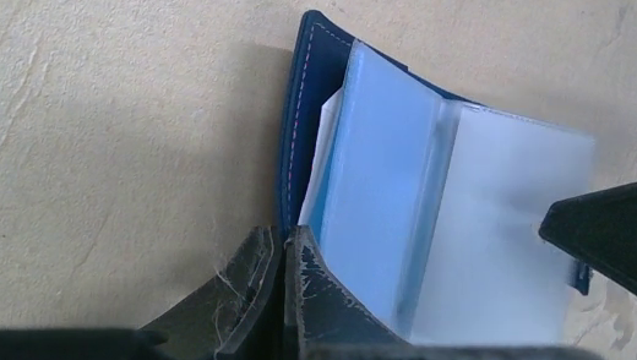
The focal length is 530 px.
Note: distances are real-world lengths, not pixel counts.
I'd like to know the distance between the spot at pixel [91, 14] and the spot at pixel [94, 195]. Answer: 5.0 cm
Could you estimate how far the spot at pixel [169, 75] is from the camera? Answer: 15.5 cm
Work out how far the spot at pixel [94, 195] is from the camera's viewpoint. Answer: 14.7 cm
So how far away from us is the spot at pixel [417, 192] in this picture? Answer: 18.8 cm
